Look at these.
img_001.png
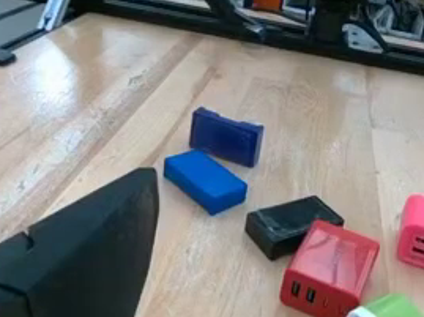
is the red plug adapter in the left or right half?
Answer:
Right.
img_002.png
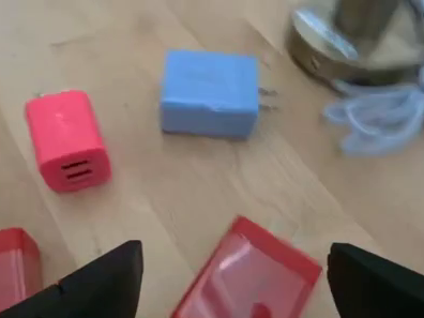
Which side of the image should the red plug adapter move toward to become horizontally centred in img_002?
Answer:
Right.
